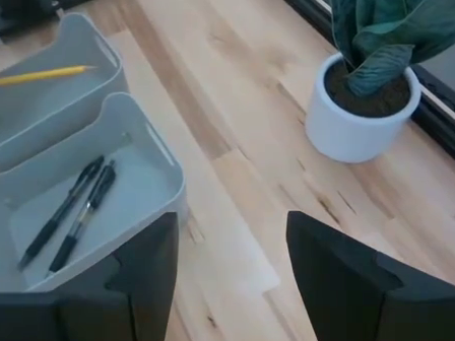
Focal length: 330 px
hmm, the potted plant @ <397, 41>... left of my hand or right?
(A) left
(B) right
Answer: B
hmm, the white pot @ <349, 137>... left of my hand or right?
(A) right
(B) left
Answer: A
hmm, the yellow pencil @ <7, 79>... left of my hand or right?
(A) right
(B) left
Answer: B
Checking: how far is the white pot @ <349, 137> from my camera right now?
(A) 73.9 cm
(B) 21.1 cm
(C) 48.7 cm
(D) 32.1 cm
Answer: D
Distance the end effector must still advance to draw even with the potted plant @ <397, 41>?
(A) 6.8 cm
(B) 1.5 cm
(C) 3.2 cm
(D) 14.6 cm
Answer: D
Tell me whether the jaws would still fall short of the yellow pencil @ <7, 79> once pushed 20 cm along their axis.
(A) Yes
(B) No
Answer: A
